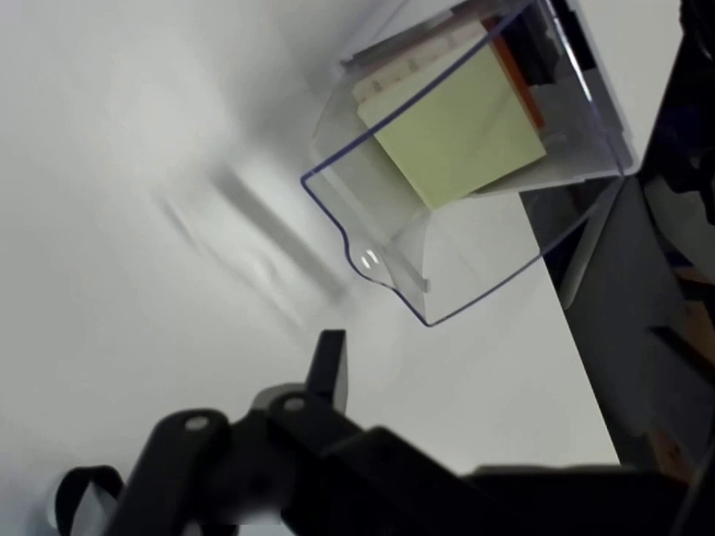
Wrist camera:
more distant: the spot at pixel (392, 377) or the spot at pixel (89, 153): The spot at pixel (392, 377)
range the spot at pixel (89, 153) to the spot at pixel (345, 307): 14.7 cm
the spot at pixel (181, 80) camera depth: 24.9 cm
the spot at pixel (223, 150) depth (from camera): 26.1 cm
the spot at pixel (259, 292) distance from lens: 27.1 cm
